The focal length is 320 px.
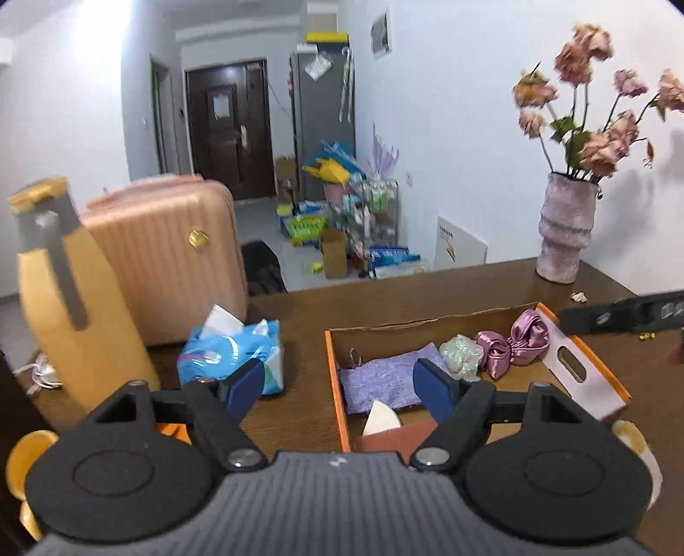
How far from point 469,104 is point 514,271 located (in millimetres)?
885

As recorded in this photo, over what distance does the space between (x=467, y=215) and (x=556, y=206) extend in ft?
2.65

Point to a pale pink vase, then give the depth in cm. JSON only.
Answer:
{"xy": [564, 230], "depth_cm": 56.4}

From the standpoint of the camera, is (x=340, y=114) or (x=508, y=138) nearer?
(x=508, y=138)

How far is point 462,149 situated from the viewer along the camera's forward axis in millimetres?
1294

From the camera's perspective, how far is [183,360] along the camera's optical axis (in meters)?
0.36

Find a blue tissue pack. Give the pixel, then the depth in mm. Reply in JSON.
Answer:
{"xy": [232, 355], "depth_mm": 373}

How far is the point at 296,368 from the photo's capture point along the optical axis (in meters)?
0.43

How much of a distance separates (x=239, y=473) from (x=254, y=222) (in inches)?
147.63

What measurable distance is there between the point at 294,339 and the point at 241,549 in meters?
0.47

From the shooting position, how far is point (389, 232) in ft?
7.20

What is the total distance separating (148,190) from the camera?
41.5cm

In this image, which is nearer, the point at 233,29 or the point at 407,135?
the point at 407,135

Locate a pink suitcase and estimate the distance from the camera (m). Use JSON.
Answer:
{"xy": [169, 260], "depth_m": 0.403}

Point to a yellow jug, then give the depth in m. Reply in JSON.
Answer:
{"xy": [70, 325], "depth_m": 0.245}

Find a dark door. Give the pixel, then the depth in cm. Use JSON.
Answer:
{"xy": [230, 131], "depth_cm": 405.0}

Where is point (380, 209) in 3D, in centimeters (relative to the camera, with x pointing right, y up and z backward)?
(24.2, 43.1, -200.1)

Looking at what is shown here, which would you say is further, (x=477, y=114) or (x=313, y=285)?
(x=313, y=285)

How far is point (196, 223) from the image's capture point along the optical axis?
39.7 cm

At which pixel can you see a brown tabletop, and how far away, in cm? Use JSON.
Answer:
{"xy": [385, 308], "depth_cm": 56.6}

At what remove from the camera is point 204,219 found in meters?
0.40

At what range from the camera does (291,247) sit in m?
2.83

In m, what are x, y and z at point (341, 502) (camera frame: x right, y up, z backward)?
(0.000, -0.039, -0.046)
